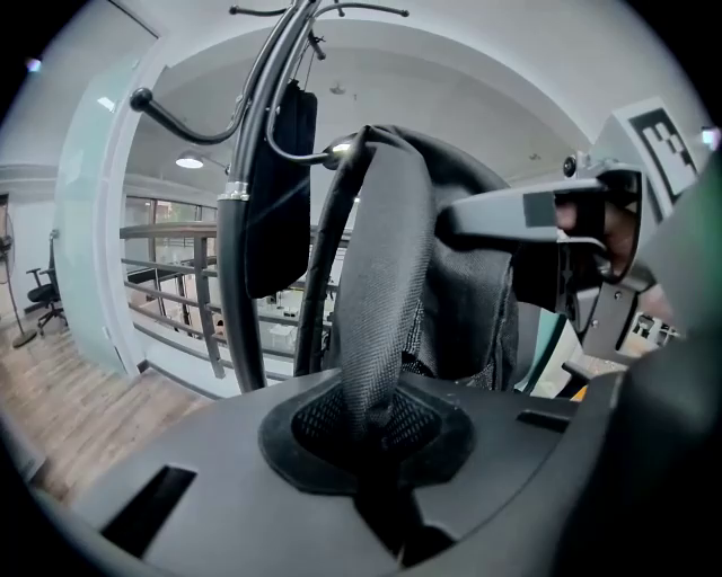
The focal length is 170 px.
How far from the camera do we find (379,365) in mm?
79

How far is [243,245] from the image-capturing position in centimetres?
16.3

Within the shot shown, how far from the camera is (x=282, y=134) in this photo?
16.4 cm

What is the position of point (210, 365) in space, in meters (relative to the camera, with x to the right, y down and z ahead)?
(-0.937, 0.508, 0.809)

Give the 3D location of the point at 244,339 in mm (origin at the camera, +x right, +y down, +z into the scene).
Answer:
(-150, 71, 192)

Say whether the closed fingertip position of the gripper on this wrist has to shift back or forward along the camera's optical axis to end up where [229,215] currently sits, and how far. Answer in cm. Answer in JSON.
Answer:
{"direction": "forward", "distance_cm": 4.1}

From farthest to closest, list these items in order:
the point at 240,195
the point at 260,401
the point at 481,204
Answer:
the point at 240,195, the point at 481,204, the point at 260,401

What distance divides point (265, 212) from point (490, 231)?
8.42 inches

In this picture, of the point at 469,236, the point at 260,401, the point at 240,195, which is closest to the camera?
the point at 260,401

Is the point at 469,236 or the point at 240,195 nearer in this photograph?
the point at 469,236

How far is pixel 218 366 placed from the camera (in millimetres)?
756

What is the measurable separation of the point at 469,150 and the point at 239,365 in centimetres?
479.9

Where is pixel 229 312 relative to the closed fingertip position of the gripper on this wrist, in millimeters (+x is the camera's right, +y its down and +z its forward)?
(-168, -19, 69)

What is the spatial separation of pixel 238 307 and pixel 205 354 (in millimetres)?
1104

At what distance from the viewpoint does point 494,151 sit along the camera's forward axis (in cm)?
251.6

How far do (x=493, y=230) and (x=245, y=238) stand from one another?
0.22m

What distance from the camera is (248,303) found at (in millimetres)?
185

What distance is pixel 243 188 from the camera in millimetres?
151

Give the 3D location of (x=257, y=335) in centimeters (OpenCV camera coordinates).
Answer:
(-13.9, 6.9, 20.8)

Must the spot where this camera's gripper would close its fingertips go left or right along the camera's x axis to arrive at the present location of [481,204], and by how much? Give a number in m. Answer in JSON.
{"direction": "right", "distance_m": 0.064}

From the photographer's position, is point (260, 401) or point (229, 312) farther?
point (229, 312)

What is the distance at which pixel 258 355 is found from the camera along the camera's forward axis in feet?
0.70

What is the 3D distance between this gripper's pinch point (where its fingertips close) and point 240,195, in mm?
208

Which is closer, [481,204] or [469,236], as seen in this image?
[481,204]

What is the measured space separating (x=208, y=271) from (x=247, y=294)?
2.467 feet

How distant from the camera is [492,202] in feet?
0.26

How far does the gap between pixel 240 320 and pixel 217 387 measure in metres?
1.02
